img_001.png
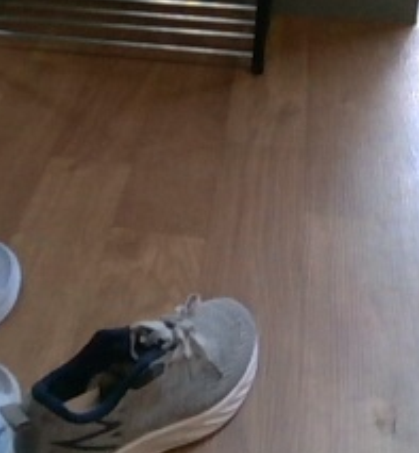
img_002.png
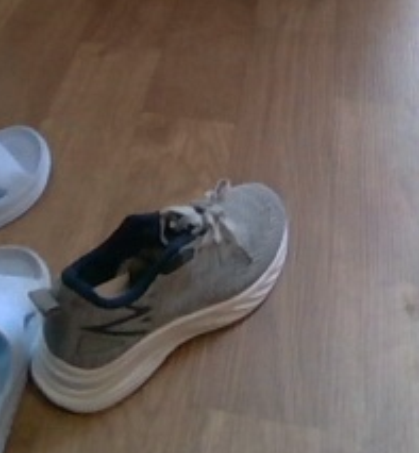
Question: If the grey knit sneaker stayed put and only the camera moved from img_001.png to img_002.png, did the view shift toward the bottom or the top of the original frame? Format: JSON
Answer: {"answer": "the bottom"}

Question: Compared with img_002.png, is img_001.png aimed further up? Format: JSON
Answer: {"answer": "yes"}

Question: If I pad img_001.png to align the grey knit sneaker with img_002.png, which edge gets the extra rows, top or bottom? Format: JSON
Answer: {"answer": "bottom"}

